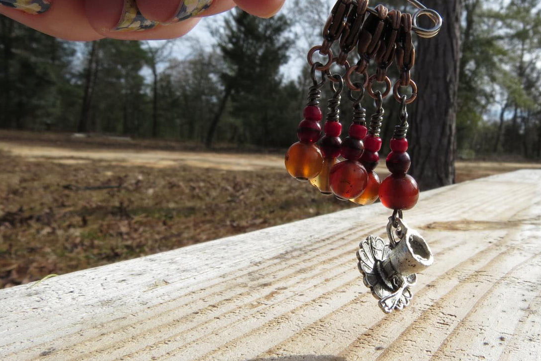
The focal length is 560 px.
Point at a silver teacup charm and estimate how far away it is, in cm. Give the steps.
Pixel: (393, 263)
Edge pixels: (383, 310), (400, 212)
Span in pixels = √((400 - 383)² + (310 - 212)²) = 99 px
Actual span ≈ 2.0 cm
Distance = focal length · actual span / span in pixels = 560 · 2.0 / 99 = 11.3 cm
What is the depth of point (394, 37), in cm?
12.4
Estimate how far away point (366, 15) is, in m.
0.125
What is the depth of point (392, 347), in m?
0.099
